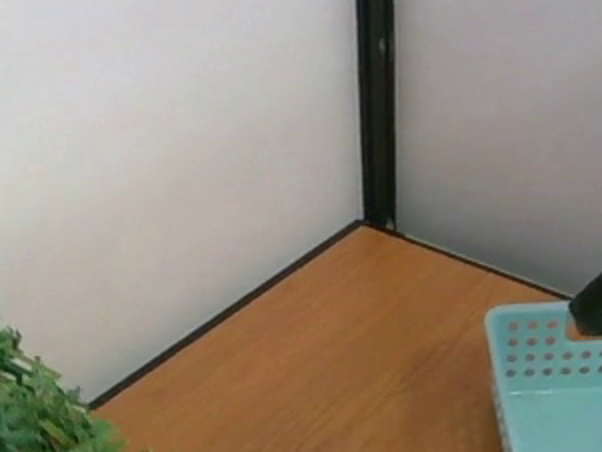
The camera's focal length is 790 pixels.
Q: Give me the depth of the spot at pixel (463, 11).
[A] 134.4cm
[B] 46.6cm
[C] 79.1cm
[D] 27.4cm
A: C
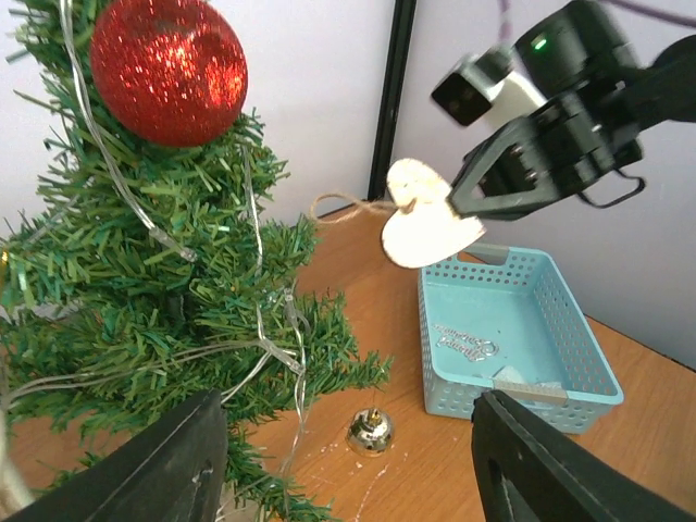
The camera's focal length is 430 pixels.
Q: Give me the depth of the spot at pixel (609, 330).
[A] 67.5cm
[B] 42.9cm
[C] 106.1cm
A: A
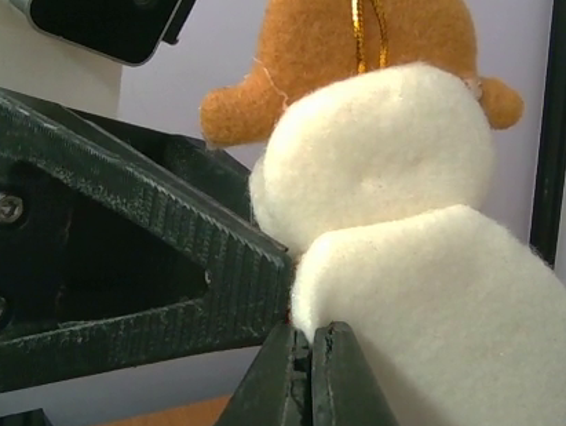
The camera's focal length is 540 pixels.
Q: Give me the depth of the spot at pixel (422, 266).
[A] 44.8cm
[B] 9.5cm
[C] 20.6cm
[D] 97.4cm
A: B
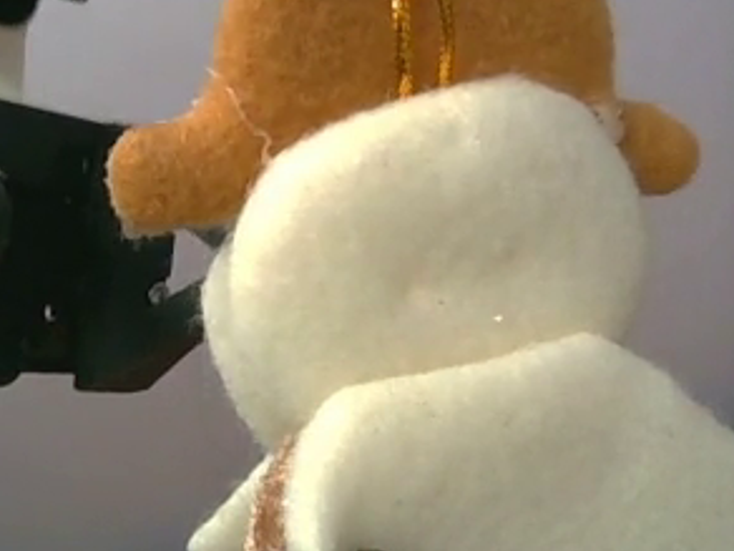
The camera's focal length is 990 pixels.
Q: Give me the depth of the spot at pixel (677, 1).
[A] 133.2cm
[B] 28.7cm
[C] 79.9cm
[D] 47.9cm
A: C
